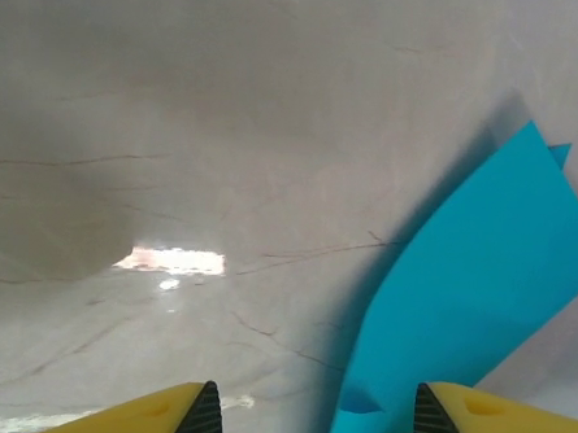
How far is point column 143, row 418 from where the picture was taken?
Point column 143, row 418 sits about 7.5 cm away.

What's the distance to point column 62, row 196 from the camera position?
About 9.4 cm.

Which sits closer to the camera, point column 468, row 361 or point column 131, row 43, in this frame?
Looks like point column 131, row 43.

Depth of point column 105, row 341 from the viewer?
Estimated at 11.4 cm.

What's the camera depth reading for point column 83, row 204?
Approximately 9.6 cm.

